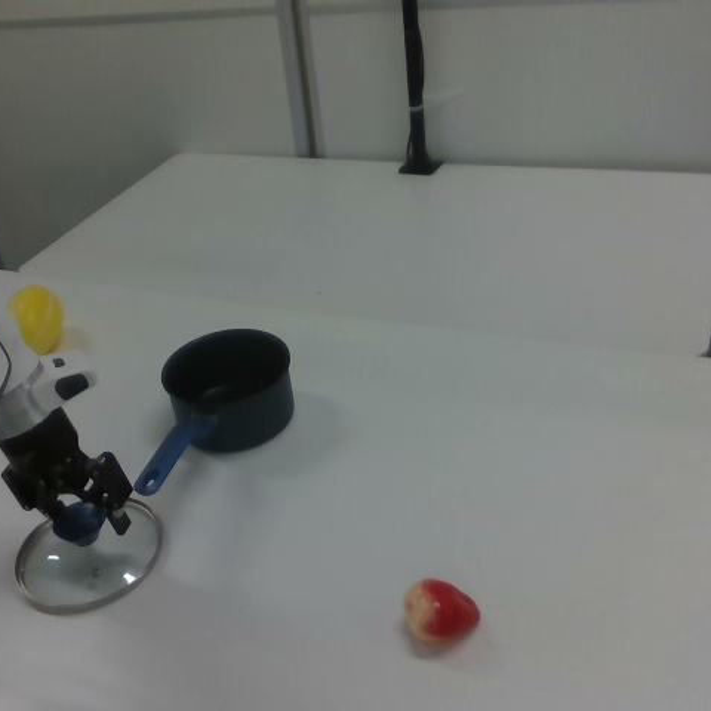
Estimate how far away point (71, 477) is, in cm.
95.8
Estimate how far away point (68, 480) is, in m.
0.96
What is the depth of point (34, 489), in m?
1.03
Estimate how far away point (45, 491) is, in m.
0.98
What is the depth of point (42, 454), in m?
0.92
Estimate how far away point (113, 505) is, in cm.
96.5
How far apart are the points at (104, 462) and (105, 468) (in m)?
0.006
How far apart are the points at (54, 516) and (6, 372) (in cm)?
24.8
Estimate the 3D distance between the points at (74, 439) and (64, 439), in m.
0.02
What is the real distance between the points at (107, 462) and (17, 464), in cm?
9.2
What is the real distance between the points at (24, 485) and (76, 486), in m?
0.08
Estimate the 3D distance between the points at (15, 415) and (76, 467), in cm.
9.5
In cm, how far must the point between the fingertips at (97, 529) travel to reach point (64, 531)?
3.9
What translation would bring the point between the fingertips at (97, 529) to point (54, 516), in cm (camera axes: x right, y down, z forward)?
-4.7, -1.6, -0.6
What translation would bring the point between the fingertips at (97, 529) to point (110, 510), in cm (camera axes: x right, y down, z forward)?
2.5, -3.1, -5.2
